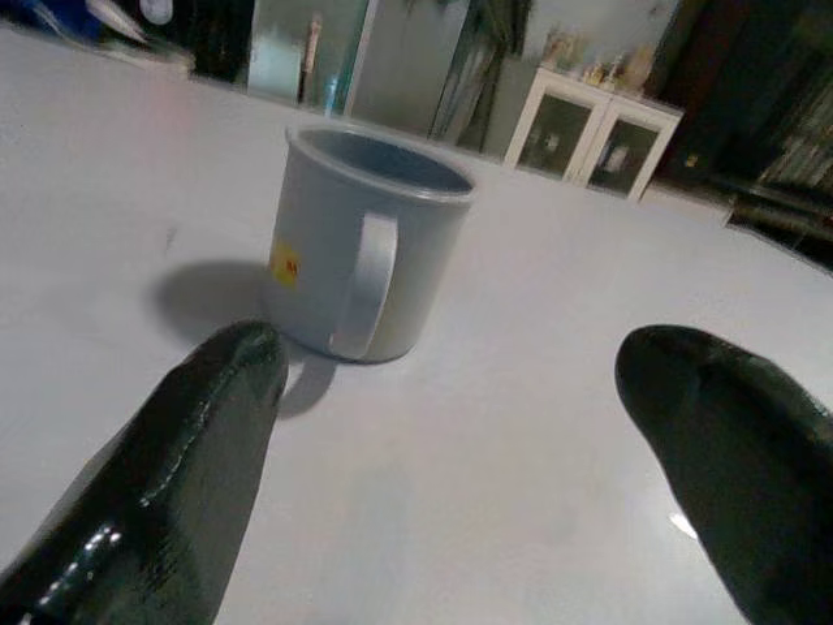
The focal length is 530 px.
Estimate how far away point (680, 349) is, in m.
0.09
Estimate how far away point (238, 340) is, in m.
0.08
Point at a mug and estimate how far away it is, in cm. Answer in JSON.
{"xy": [371, 211], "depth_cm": 18.4}
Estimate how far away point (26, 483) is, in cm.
13.8
